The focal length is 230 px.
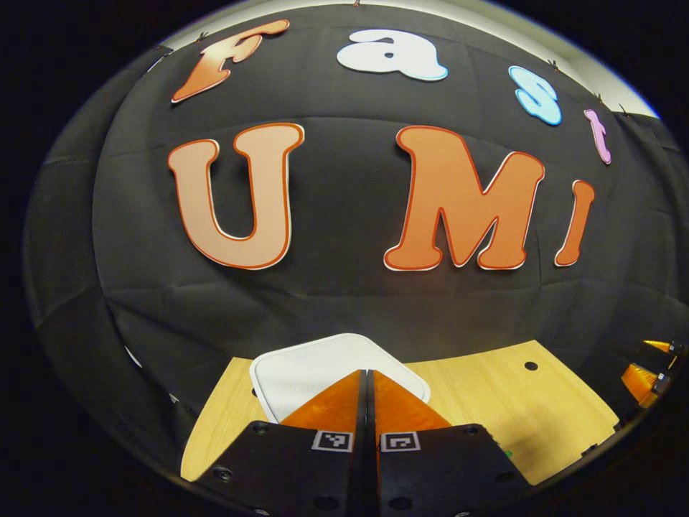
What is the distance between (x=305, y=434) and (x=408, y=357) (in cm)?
68.2

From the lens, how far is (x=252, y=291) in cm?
54.3

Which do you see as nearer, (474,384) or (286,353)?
(286,353)

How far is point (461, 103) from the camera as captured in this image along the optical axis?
334 millimetres

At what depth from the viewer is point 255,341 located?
0.64m

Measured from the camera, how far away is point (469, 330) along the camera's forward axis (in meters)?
0.60

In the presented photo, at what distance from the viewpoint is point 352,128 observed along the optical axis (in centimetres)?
37.4

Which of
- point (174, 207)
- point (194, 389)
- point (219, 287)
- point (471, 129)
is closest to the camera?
point (471, 129)

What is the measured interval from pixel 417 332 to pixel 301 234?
430mm

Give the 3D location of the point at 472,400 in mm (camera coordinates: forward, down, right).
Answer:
(482, 480, 371)

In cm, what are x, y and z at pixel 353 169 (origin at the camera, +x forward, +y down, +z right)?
(40.5, -19.1, 1.4)

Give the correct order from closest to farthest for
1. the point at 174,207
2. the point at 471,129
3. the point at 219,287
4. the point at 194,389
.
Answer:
the point at 471,129, the point at 174,207, the point at 219,287, the point at 194,389

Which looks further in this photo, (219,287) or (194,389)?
(194,389)

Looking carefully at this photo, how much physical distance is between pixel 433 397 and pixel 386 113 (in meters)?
0.83

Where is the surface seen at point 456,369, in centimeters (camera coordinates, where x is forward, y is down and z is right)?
(63.9, 43.3, 37.6)

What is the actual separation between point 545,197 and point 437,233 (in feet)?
1.15

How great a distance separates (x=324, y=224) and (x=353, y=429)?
410mm

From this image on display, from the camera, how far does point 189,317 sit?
56.1 centimetres

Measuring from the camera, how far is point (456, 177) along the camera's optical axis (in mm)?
397

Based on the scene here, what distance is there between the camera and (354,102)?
35.1cm

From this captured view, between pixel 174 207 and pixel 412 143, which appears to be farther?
pixel 174 207

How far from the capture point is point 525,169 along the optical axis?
378 millimetres

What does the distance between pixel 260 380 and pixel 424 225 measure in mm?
440
